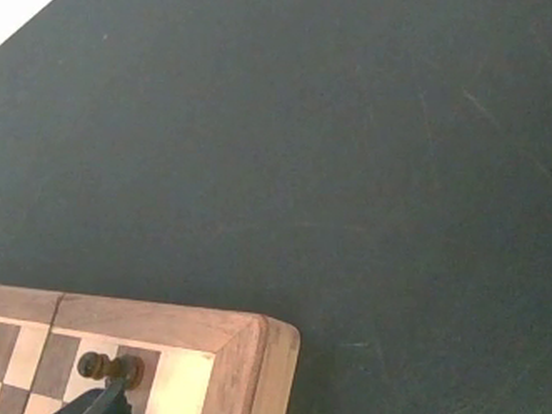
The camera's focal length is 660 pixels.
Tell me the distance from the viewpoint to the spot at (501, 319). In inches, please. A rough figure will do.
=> roughly 9 in
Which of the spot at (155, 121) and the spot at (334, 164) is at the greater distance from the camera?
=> the spot at (155, 121)
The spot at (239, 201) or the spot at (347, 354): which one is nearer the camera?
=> the spot at (347, 354)
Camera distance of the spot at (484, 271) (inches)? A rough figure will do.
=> roughly 9 in
